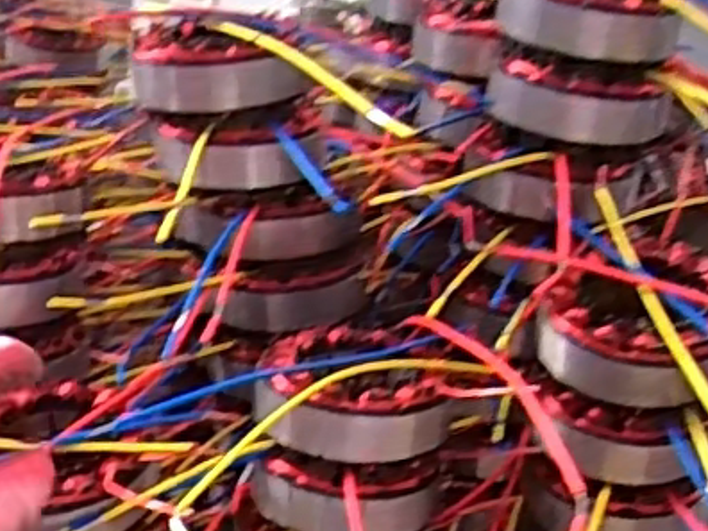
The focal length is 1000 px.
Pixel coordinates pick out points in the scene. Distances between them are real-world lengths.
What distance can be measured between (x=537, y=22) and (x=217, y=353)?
0.230m

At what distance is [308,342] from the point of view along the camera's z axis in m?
0.459

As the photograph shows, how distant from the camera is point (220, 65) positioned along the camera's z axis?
47.8cm

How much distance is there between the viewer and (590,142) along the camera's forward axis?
1.642 ft

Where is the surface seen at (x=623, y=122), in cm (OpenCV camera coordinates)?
(13.1, -6.7, 49.7)

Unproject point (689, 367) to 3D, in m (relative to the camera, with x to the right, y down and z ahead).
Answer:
(0.133, 0.041, 0.395)

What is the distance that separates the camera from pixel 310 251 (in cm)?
51.8

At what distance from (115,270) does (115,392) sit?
0.475ft

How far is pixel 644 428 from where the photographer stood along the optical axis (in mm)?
423

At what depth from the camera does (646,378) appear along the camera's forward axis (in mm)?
422

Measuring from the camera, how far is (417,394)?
417 millimetres

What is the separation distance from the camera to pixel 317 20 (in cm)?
95.6

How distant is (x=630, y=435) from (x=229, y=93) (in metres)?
0.240

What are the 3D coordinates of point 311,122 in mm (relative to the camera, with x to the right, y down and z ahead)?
(-21, -69, 509)

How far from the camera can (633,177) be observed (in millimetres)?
508
